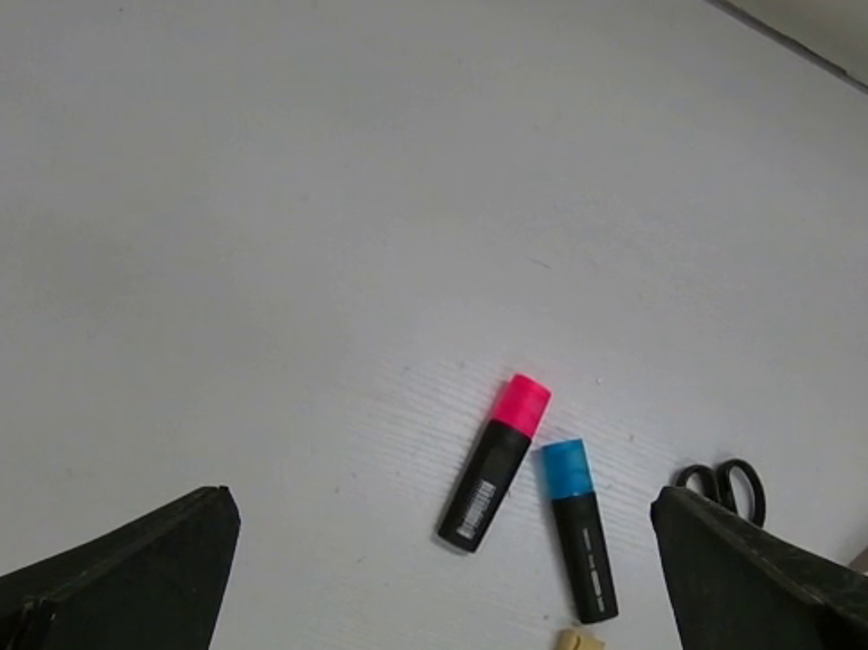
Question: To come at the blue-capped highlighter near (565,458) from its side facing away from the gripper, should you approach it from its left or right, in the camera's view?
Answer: right

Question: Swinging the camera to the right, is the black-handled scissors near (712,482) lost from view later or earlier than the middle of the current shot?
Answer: later

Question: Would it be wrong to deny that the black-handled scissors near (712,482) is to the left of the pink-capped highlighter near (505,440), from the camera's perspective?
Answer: no

